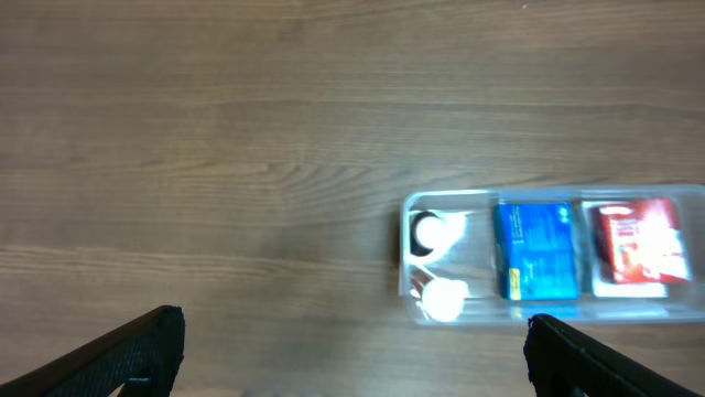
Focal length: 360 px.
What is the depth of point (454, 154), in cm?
46.6
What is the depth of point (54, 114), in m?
0.48
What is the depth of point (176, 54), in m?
0.49
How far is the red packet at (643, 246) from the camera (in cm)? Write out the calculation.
Physical size: about 8.5 cm
Edges: (634, 202), (651, 281)
Size in pixels = sqrt((651 - 634)^2 + (281 - 202)^2) = 81 px
Depth = focal length * physical size / size in pixels = 360 * 8.5 / 81 = 37.8 cm
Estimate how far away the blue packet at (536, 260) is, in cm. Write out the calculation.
Physical size: about 11.2 cm
Edges: (532, 203), (540, 299)
Size in pixels = sqrt((540 - 532)^2 + (299 - 203)^2) = 96 px
Depth = focal length * physical size / size in pixels = 360 * 11.2 / 96 = 42.0 cm
